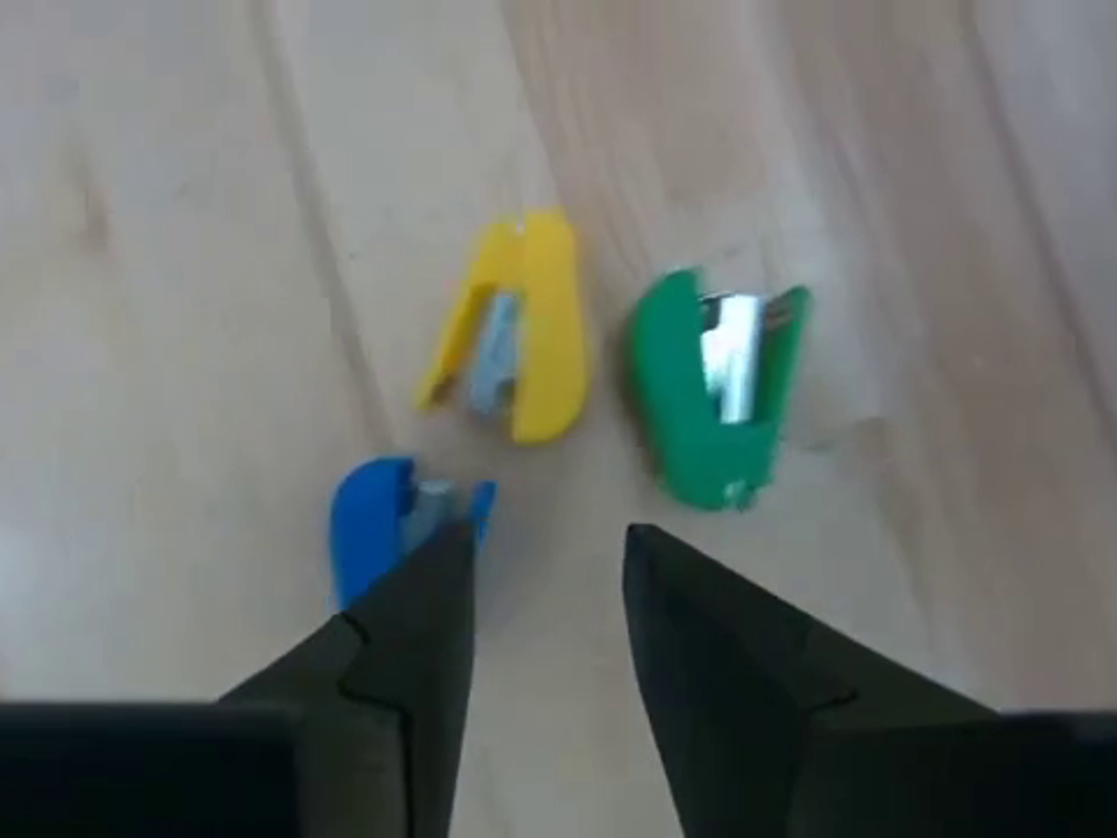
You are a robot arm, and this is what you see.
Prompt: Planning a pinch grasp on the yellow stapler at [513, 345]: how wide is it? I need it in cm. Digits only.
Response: 2.4

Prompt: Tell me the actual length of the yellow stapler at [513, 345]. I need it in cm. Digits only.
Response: 3.4

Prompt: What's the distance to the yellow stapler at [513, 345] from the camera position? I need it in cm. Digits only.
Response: 12.8

